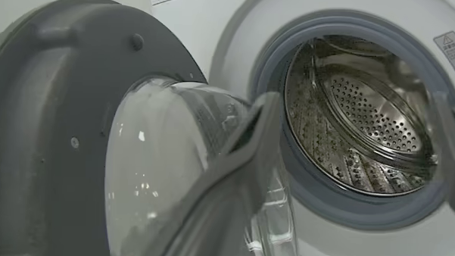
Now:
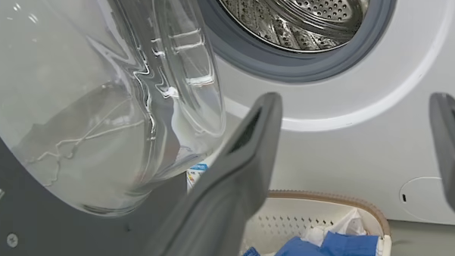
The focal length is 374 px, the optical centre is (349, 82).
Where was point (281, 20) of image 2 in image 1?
[352, 150]
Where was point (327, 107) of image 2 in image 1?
out of view
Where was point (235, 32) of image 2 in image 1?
[310, 173]
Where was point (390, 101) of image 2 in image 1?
out of view
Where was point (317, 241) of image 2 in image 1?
out of view
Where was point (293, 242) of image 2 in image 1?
out of view
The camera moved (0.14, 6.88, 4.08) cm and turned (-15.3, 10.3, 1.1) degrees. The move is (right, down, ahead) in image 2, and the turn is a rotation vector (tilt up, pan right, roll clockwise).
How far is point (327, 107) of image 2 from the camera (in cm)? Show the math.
In image 1: out of view, so can't triangulate
Depth by eye ~ 58.8 cm
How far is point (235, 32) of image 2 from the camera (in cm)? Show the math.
In image 1: (310, 173)
Lens distortion: small
Without the rotation = (310, 173) rotated by (15.3, -10.3, -1.1) degrees = (243, 74)
Parallax in y = 74 - 32 = 42 px
Pixels from centre = 74 - 82 = -8 px
Depth = (focal length * move down - pixels from centre * move ahead) / parallax = (374 * 6.88 - (-8) * 4.08) / 42 = (2573.12 - (-32.64)) / 42 = 2605.76 / 42 = 62.0 cm
